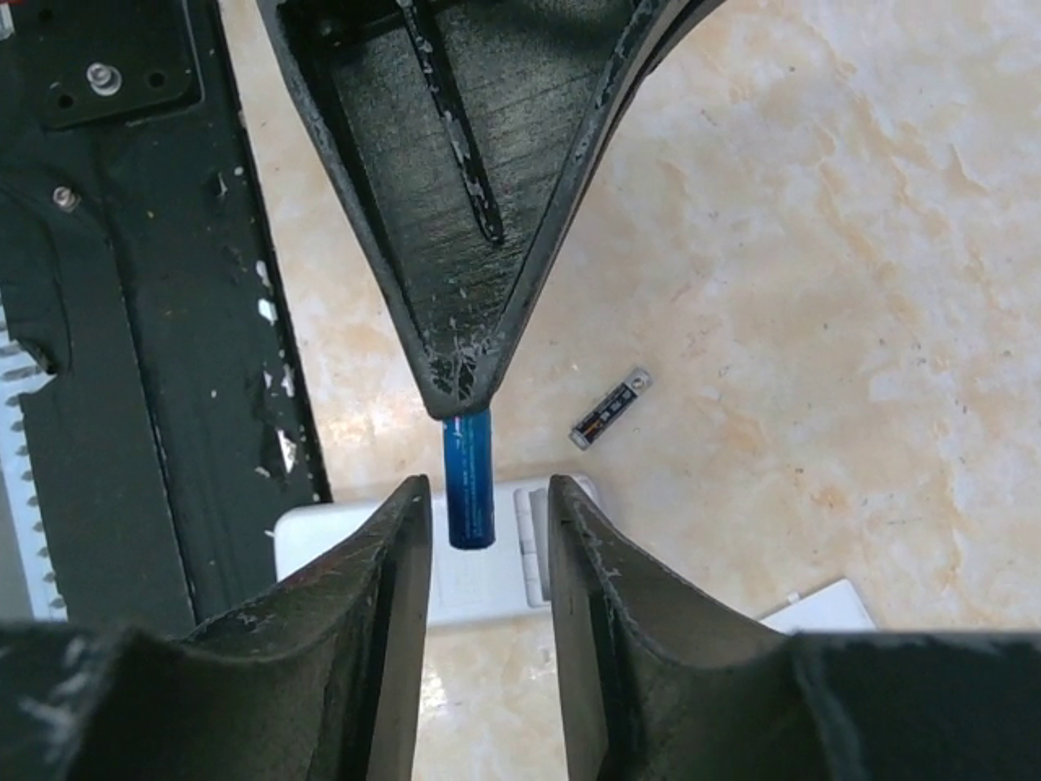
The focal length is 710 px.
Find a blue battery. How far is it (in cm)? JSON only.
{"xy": [467, 427], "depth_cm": 14.6}
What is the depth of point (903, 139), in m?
0.313
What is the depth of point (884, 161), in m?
0.312
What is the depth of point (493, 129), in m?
0.126
